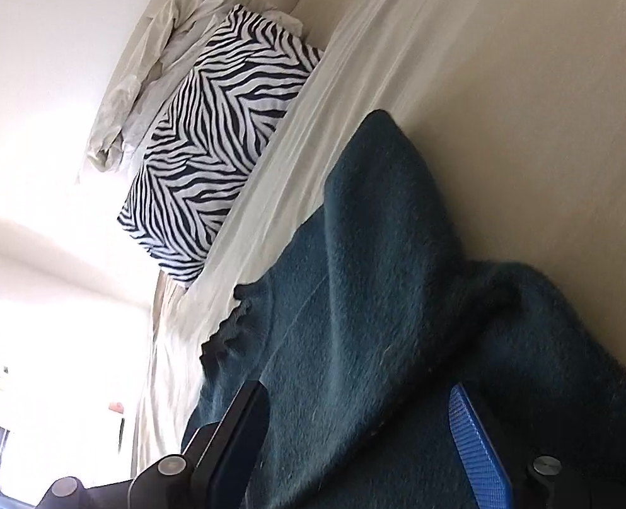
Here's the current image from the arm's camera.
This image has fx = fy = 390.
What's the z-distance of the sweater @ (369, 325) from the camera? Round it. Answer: about 18 cm
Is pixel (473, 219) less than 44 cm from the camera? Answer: yes
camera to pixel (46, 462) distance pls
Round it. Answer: about 211 cm
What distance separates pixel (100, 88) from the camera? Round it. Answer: about 175 cm
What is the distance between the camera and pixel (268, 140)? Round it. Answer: about 71 cm
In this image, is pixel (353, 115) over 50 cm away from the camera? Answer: no
